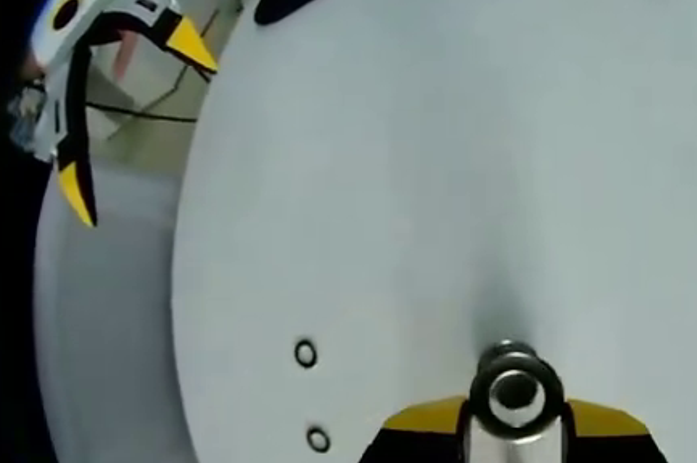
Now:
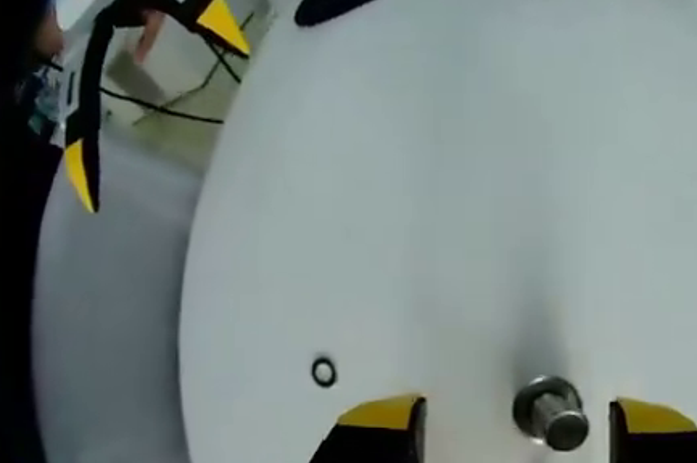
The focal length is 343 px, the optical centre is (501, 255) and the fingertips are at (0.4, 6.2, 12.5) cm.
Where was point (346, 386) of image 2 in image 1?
[327, 368]
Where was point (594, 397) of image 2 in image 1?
[563, 366]
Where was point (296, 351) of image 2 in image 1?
[281, 336]
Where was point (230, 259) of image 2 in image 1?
[215, 257]
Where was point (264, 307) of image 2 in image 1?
[249, 299]
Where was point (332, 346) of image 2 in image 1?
[313, 330]
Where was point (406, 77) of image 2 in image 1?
[363, 66]
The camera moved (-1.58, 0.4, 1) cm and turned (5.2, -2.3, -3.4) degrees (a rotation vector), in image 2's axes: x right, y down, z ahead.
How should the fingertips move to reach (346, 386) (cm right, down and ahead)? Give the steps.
Match in image 1: (327, 368)
Lens distortion: too large to triangulate
Depth by eye ≈ 17.9 cm
Right of the camera ≈ -9.3 cm
Down from the camera ≈ 7.9 cm
Offset = (right, down, depth) − fingertips = (-9.3, 7.9, 17.9) − (0.4, 6.2, 12.5) = (-9.7, 1.7, 5.4) cm
Is that point where the fingertips would close? no
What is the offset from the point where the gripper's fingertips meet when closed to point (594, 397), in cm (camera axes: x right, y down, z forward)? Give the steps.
Match in image 1: (563, 366)
Lens distortion: too large to triangulate
Depth by eye ≈ 17.9 cm
Right of the camera ≈ 5.3 cm
Down from the camera ≈ 8.2 cm
Offset = (right, down, depth) − fingertips = (5.3, 8.2, 17.9) − (0.4, 6.2, 12.5) = (4.9, 2.0, 5.4) cm
Is that point where the fingertips would close? no
